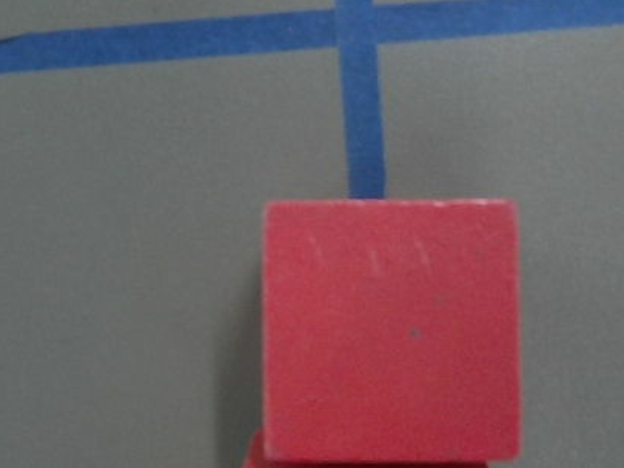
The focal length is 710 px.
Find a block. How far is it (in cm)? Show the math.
Position in the image: (390, 297)
Edge pixels: (392, 200), (392, 461)
Size in pixels = 461 - 200 = 261 px
Actual size ≈ 4.9 cm
Depth = focal length * actual size / size in pixels = 710 * 4.9 / 261 = 13.3 cm
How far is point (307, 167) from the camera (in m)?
0.187
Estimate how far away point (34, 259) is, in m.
0.190
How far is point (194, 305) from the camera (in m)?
0.189
